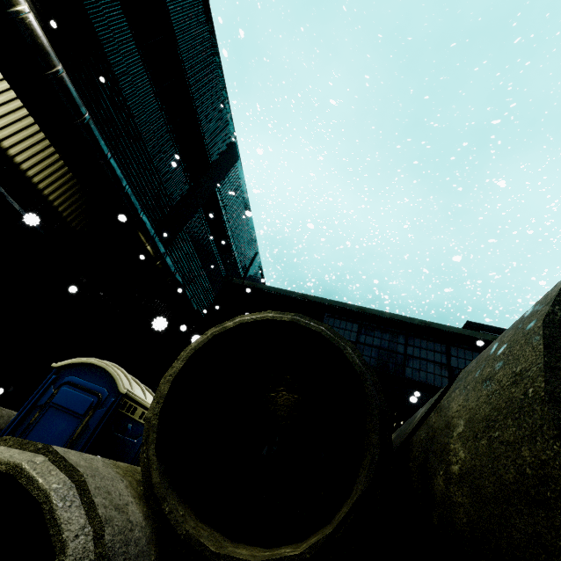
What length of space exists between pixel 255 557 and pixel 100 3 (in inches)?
440

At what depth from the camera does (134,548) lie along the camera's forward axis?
5.44 ft

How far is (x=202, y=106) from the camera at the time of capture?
38.3 ft

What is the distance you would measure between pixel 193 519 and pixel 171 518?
0.32 m

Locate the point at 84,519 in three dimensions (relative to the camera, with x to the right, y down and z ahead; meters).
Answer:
(-1.06, 1.29, 1.52)

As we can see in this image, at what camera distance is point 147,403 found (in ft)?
16.3

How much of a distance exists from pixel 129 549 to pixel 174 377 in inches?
45.5

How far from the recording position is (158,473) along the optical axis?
2.09m

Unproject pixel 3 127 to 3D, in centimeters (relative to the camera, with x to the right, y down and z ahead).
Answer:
(-575, -318, 581)

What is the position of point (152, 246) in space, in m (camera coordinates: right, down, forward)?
(-3.89, -1.03, 8.52)

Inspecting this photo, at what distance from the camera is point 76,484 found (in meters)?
1.63

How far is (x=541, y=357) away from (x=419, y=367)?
8.17m

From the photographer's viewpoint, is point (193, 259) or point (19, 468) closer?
point (19, 468)

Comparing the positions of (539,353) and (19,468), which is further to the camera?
(19,468)

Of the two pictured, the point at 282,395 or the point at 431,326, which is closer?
the point at 282,395

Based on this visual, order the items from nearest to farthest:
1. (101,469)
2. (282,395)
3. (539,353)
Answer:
(539,353)
(101,469)
(282,395)

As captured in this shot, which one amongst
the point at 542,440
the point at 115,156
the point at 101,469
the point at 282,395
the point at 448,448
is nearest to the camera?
the point at 542,440

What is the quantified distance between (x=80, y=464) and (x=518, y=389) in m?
2.40

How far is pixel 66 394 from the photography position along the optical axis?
445cm

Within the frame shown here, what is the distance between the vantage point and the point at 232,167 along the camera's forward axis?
14571 millimetres

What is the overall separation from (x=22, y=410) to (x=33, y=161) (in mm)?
5436

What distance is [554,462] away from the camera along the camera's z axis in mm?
845

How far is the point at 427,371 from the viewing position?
8101 millimetres
